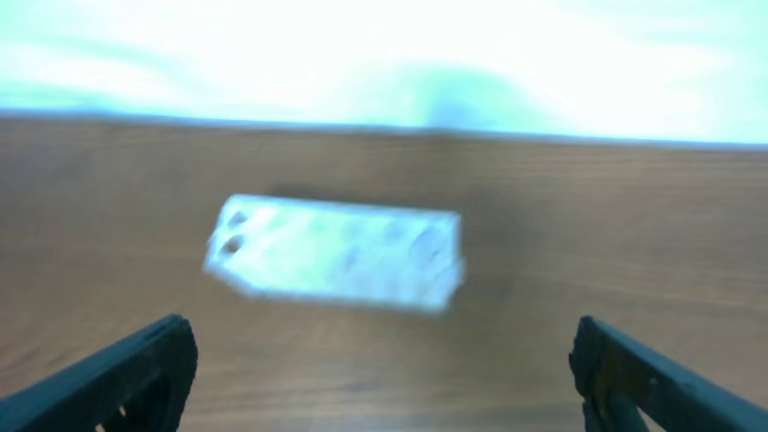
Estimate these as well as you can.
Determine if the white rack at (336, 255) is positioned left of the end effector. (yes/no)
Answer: Yes.
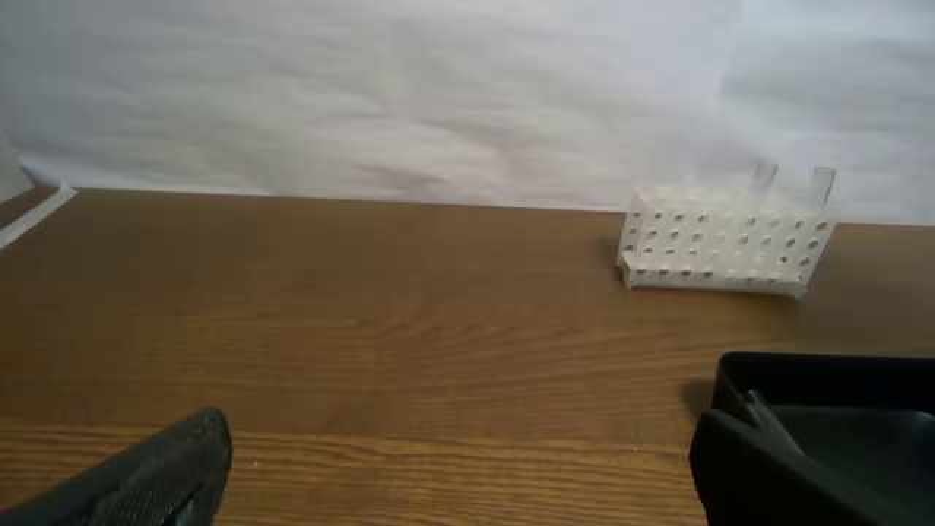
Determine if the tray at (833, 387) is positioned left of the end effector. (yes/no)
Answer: No.
